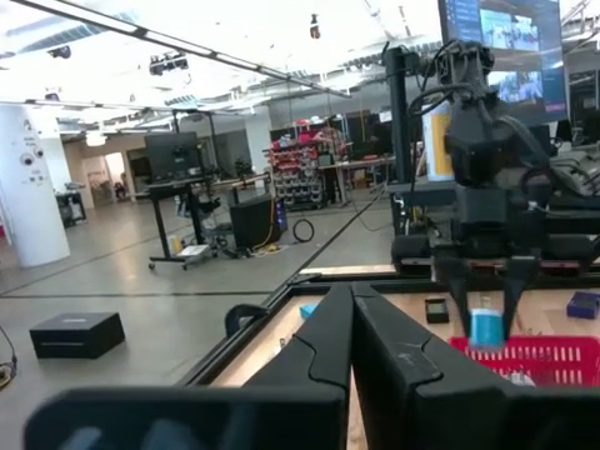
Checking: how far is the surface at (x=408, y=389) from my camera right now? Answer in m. Depth: 0.059 meters.
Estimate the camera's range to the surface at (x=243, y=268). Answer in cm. About 392.0 centimeters.
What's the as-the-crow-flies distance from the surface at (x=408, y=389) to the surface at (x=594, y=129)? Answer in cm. Straight line: 552.0 centimeters.
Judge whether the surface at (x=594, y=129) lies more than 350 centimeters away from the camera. yes
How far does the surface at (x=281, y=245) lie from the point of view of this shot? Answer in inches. Approximately 176.4 inches.
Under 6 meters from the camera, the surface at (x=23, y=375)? yes
